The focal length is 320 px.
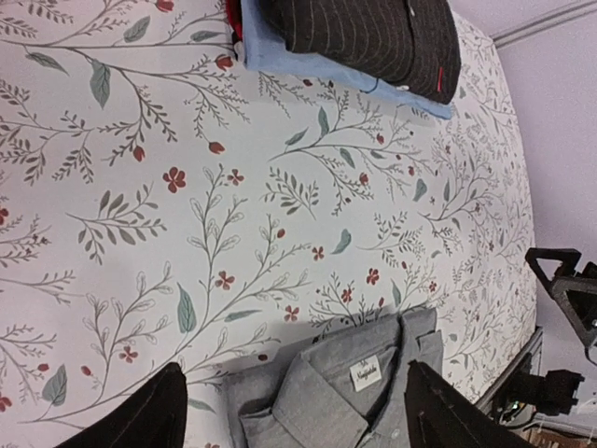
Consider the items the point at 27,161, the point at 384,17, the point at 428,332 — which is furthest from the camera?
the point at 428,332

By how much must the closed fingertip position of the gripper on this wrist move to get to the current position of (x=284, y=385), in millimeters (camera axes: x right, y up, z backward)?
(-9, -66, -111)

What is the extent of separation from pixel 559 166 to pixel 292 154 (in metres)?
0.665

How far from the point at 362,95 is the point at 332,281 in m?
0.189

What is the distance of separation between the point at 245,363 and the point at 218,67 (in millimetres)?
231

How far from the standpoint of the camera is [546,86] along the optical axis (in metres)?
0.533

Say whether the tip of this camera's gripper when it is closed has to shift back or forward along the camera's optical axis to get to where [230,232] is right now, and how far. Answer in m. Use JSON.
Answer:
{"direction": "forward", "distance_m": 0.133}

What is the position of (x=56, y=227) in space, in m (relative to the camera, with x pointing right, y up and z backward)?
(-0.152, -0.005, -0.163)

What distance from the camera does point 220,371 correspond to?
21.2 centimetres

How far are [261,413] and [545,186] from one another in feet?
2.435

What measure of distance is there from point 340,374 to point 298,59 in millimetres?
244

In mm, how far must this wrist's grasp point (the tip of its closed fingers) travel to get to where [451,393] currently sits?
48

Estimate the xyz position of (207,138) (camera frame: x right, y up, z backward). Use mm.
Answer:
(-64, 59, -221)

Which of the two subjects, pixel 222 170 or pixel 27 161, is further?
pixel 222 170

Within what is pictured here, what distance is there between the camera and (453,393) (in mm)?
70

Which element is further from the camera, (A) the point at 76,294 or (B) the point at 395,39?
(B) the point at 395,39

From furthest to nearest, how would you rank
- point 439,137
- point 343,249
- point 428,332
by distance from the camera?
point 439,137 > point 428,332 > point 343,249

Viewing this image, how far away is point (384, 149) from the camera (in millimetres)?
317

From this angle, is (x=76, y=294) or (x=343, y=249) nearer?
(x=76, y=294)

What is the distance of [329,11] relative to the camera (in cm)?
18.0

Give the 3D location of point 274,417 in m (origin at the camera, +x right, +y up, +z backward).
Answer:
(-0.015, -0.141, -0.196)

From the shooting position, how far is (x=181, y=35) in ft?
0.698

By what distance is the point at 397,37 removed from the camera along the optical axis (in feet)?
0.696

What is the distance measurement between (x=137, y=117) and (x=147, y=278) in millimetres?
111

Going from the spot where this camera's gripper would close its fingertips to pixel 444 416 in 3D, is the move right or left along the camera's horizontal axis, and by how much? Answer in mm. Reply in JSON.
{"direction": "right", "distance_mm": 37}

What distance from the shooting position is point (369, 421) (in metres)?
0.239

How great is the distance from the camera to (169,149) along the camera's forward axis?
20.6 cm
